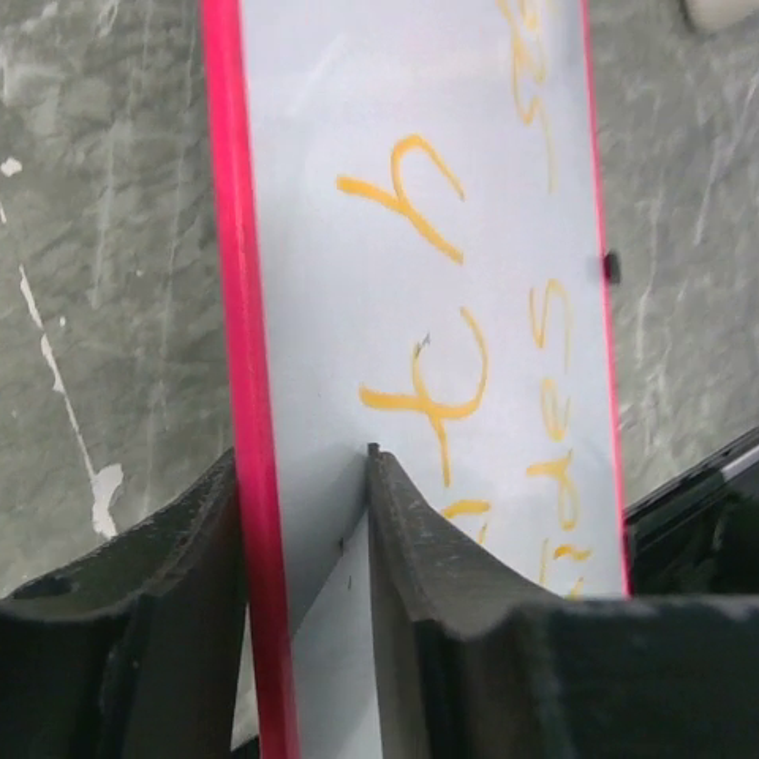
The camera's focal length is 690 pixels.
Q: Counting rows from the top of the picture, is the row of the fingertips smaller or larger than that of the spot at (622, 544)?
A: The row number is smaller for the fingertips.
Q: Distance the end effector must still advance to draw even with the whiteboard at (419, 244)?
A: Roughly 6.0 centimeters ahead of the tips.
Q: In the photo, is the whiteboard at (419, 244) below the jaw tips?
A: No.
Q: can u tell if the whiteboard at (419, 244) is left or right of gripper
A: That's right.
